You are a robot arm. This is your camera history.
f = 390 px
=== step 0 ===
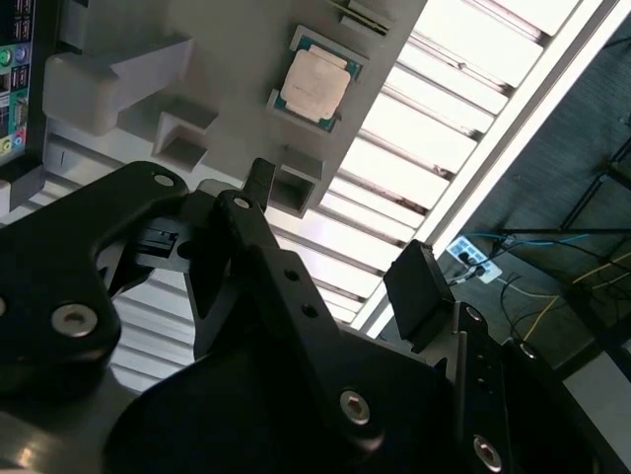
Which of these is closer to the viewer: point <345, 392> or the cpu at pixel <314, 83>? Point <345, 392>.
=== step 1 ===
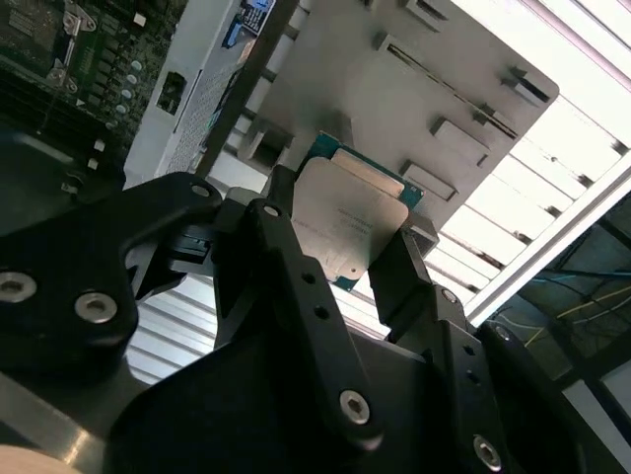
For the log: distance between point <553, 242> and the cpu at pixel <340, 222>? 36.8 cm.
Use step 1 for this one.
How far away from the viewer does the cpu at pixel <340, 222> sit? 14.4 cm.
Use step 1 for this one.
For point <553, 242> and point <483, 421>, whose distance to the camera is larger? Point <553, 242>.
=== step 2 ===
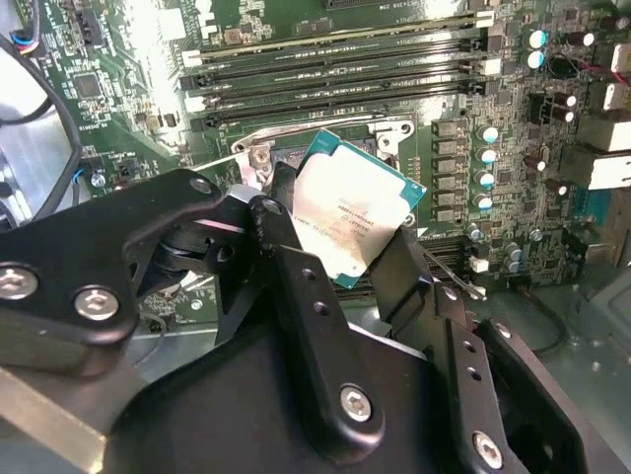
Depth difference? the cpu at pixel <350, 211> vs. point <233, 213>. 3.1 cm.
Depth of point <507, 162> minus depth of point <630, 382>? 4.1 cm.
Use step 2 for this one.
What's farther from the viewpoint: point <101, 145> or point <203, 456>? Point <101, 145>.
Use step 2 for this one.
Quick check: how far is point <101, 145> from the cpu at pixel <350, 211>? 16.4 cm.
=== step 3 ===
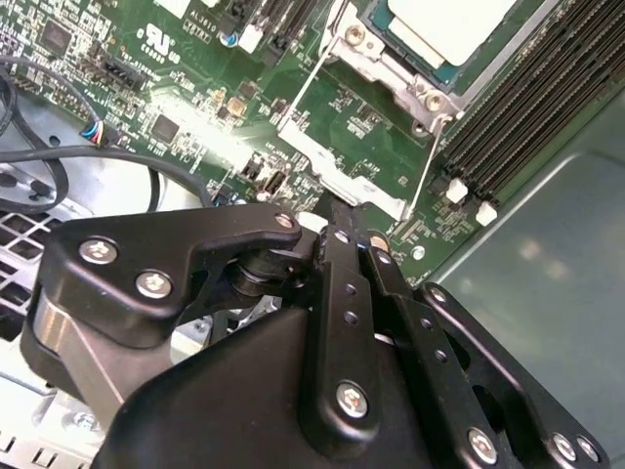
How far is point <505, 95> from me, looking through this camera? 17.8 cm.
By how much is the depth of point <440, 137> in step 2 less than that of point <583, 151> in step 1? 14.5 cm.
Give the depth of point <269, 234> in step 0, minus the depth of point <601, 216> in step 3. -5.3 cm.
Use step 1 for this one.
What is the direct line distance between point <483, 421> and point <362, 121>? 31.2 cm.
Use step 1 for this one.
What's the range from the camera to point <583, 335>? 153.1 cm.
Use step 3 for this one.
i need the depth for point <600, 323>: 22.2 cm.
